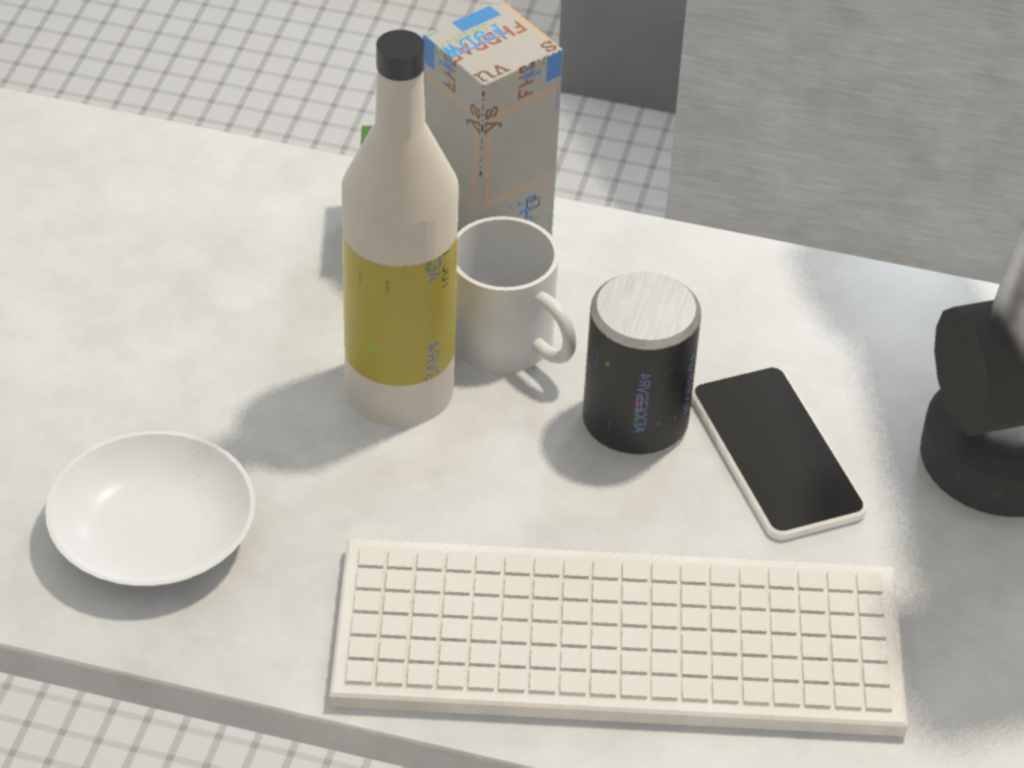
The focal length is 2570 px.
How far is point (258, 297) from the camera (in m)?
1.86
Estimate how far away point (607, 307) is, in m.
1.70
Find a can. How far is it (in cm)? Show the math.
Position in the image: (640, 362)
Edges: (632, 454), (649, 272)
Size in the image = sqrt((649 - 632)**2 + (454 - 272)**2) = 183 px
Actual size ~ 12.6 cm
Distance from the camera = focal length * actual size / size in the image = 2570 * 12.6 / 183 = 177.0 cm
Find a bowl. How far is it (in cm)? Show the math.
Position in the image: (150, 508)
Edges: (46, 508), (254, 508)
Size in the image = 254 - 46 = 208 px
Actual size ~ 13.5 cm
Distance from the camera = focal length * actual size / size in the image = 2570 * 13.5 / 208 = 166.8 cm
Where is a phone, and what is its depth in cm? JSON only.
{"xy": [778, 453], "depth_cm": 175.6}
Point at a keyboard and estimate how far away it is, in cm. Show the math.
Position in the image: (619, 638)
Edges: (338, 622), (900, 651)
Size in the image = sqrt((900 - 338)**2 + (651 - 622)**2) = 563 px
Actual size ~ 35.6 cm
Distance from the camera = focal length * actual size / size in the image = 2570 * 35.6 / 563 = 162.5 cm
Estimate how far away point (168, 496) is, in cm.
171.5
